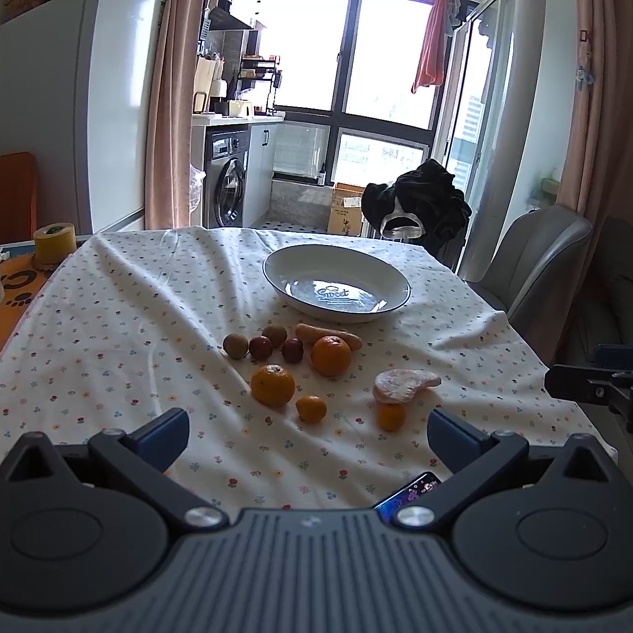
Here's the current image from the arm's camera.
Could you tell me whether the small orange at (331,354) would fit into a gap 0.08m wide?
Yes
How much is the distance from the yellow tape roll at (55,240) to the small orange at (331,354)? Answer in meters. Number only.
0.508
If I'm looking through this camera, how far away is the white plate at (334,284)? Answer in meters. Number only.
0.547
